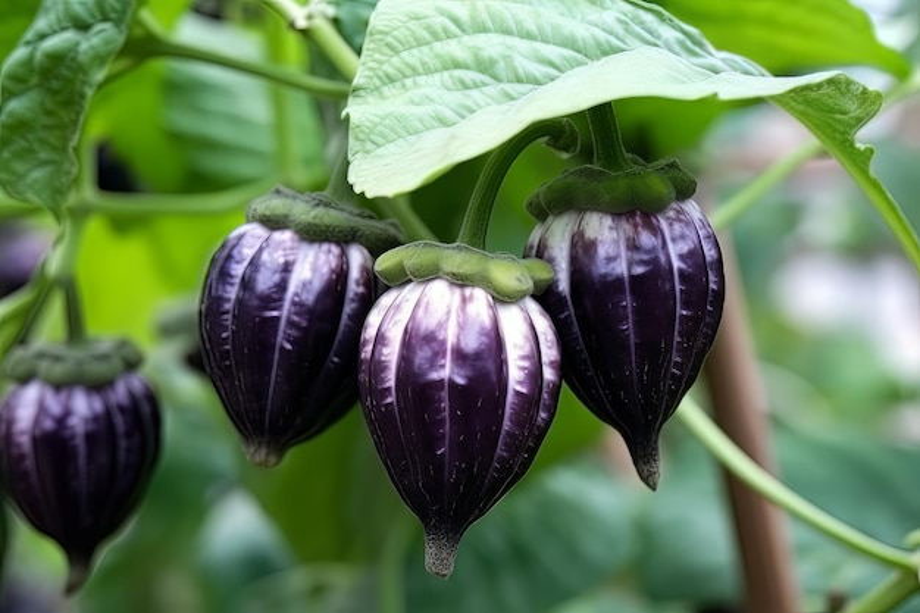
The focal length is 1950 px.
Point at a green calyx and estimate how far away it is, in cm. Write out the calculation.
Pixel: (466, 269)
Endpoints: (378, 257), (551, 278)
Size in the image = sqrt((551 - 378)^2 + (278 - 257)^2) = 174 px
Real size: about 4.9 cm
Depth = focal length * real size / size in the image = 1950 * 4.9 / 174 = 54.9 cm
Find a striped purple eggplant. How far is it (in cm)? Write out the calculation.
Pixel: (456, 399)
Endpoints: (447, 575), (462, 287)
Size in the image = sqrt((462 - 447)^2 + (575 - 287)^2) = 288 px
Real size: about 7.9 cm
Depth = focal length * real size / size in the image = 1950 * 7.9 / 288 = 53.5 cm
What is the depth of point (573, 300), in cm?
54.8
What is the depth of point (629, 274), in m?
0.541
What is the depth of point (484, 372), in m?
0.527
